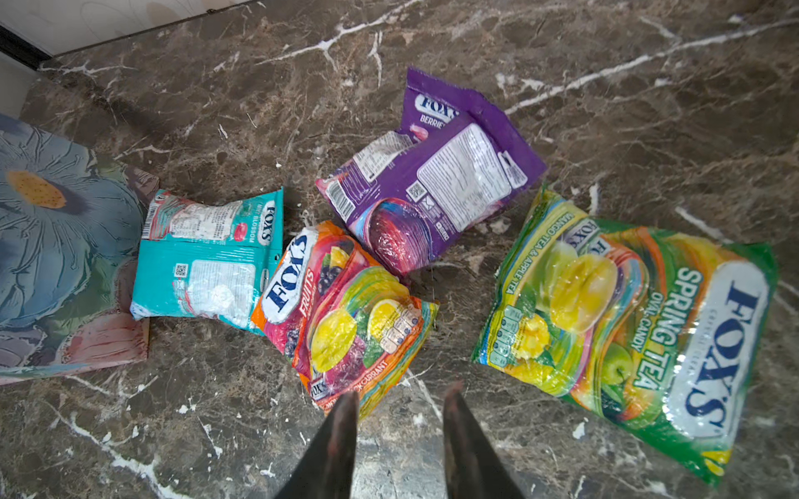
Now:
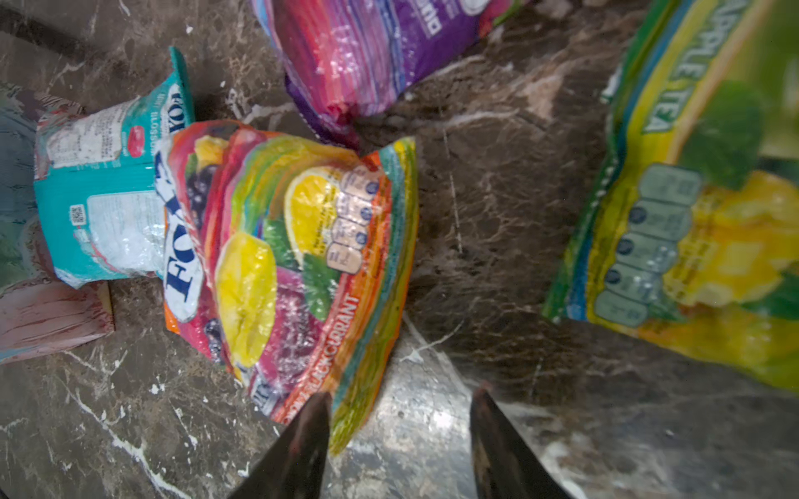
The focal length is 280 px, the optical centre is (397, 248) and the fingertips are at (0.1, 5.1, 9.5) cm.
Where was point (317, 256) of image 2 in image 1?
[376, 339]
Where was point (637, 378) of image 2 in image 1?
[507, 393]
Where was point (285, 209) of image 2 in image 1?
[371, 312]
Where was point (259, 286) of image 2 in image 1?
[343, 338]
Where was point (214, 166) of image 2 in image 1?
[339, 268]
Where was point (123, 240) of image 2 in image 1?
[212, 292]
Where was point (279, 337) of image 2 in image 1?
[343, 366]
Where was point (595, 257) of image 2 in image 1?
[490, 336]
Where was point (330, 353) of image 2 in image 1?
[363, 383]
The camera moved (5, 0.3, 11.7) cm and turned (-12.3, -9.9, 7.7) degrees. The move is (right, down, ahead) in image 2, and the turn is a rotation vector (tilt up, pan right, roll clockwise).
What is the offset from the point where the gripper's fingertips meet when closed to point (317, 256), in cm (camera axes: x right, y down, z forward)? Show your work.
In image 1: (376, 339)
Lens distortion: small
Corrected for the turn = (376, 339) rotated by (12.3, 9.9, -7.7) degrees = (432, 275)
Parallax in x = 432 - 317 = 115 px
Pixels from centre = 432 - 397 = 35 px
Depth = (focal length × move right - pixels from centre × move ahead) / parallax = (280 × 5 - 35 × 11.7) / 115 = (1400 - 409.5) / 115 = 990.5 / 115 = 8.6 cm
Right of the camera = (x - centre x) × depth / focal length = (317 - 397) × 8.6 / 280 = -2.5 cm
Down from the camera = (y - centre y) × depth / focal length = (256 - 248) × 8.6 / 280 = 0.2 cm
Offset = (right, down, depth) - fingertips = (-2.5, 0.2, 8.6) - (0.1, 5.1, 9.5) = (-2.6, -4.9, -0.9) cm
Would the fingertips close on that exact spot? no
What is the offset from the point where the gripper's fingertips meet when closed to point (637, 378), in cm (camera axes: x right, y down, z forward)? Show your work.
In image 1: (507, 393)
Lens distortion: small
Corrected for the turn = (507, 393) rotated by (12.3, 9.9, -7.7) degrees = (571, 314)
Parallax in x = 571 - 637 = -66 px
Pixels from centre = 571 - 397 = 174 px
Depth = (focal length × move right - pixels from centre × move ahead) / parallax = (280 × 5 - 174 × 11.7) / (-66) = (1400 - 2035.8) / (-66) = -635.8 / (-66) = 9.6 cm
Right of the camera ≈ 8.2 cm
Down from the camera ≈ 4.2 cm
Offset = (right, down, depth) - fingertips = (8.2, 4.2, 9.6) - (0.1, 5.1, 9.5) = (8.1, -0.9, 0.1) cm
Would the fingertips close on that exact spot? no
